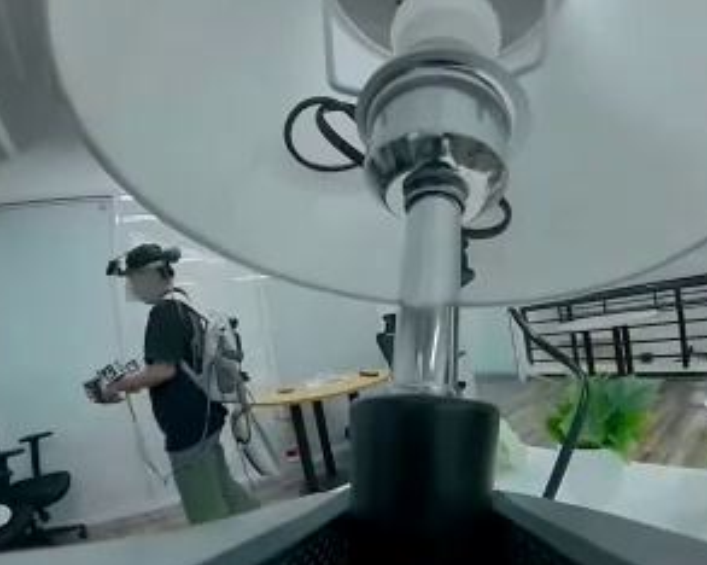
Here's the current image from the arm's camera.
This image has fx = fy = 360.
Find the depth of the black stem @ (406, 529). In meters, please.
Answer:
Approx. 0.073 meters.
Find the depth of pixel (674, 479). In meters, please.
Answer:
Approx. 0.365 meters.
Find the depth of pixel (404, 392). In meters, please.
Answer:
Approx. 0.092 meters.
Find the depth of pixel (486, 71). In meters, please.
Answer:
Approx. 0.105 meters.
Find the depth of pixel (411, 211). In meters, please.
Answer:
Approx. 0.111 meters.
